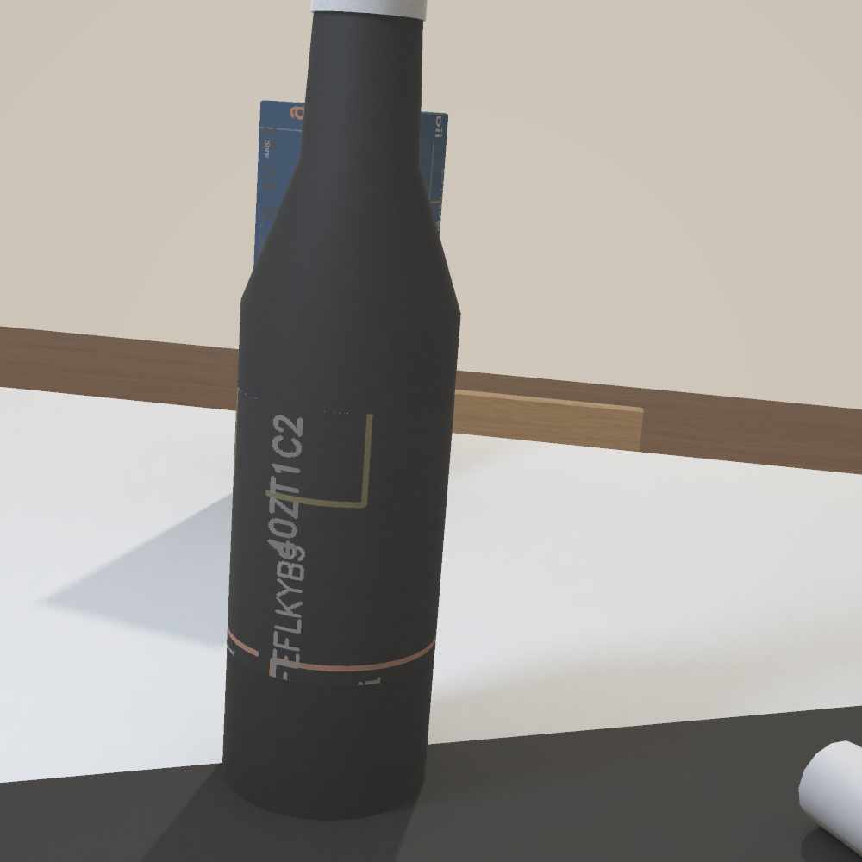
closer: the surface at (756,694) or the surface at (424,433) = The surface at (424,433)
front-most of the surface at (289,704), the surface at (577,745) = The surface at (289,704)
range to the bottle at (342,443) = 13.8 inches
